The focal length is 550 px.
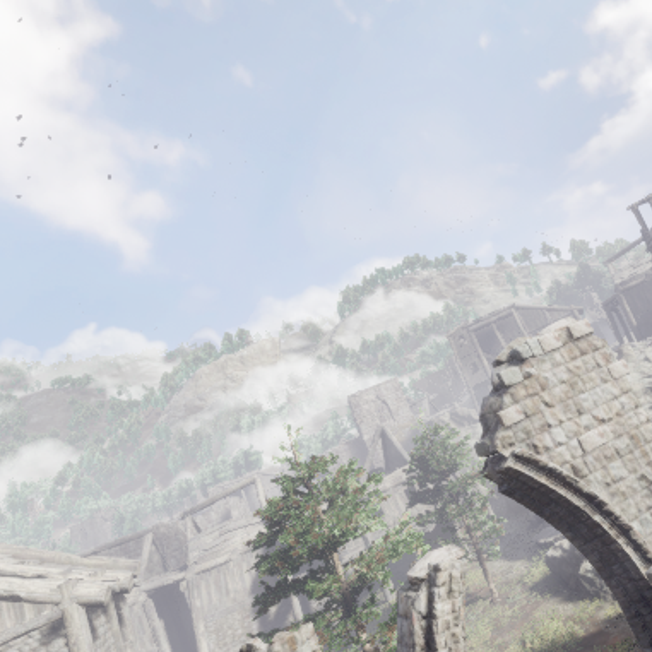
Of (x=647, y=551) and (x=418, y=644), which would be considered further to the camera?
(x=647, y=551)

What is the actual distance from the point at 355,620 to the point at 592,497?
24.5ft

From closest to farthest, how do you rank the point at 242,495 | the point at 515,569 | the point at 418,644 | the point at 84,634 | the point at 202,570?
the point at 418,644
the point at 84,634
the point at 515,569
the point at 202,570
the point at 242,495

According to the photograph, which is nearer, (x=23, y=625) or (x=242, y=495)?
(x=23, y=625)

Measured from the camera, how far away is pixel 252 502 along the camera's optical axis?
85.1 m

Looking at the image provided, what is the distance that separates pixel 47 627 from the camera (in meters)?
17.2

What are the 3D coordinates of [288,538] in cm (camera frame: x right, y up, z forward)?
(-81, -514, 1453)

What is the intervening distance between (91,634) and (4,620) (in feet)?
7.56

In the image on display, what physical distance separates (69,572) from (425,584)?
51.2 feet

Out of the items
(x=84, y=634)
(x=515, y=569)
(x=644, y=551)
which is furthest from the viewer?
(x=515, y=569)

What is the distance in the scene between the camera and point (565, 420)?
368 inches

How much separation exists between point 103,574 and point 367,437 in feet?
143

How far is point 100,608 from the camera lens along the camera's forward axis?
1907 centimetres

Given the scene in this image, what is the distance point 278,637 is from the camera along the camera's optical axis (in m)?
7.45

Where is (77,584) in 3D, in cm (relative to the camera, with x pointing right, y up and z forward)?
(-689, -718, 1756)

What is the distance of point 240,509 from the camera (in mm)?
56650

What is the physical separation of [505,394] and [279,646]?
16.1 ft

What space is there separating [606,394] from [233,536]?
29.2 meters

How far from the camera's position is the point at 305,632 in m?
7.71

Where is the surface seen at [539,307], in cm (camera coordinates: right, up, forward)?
(2094, 195, 5133)

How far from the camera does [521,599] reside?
74.9 feet

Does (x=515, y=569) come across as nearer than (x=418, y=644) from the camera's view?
No

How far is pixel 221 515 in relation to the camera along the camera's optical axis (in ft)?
190
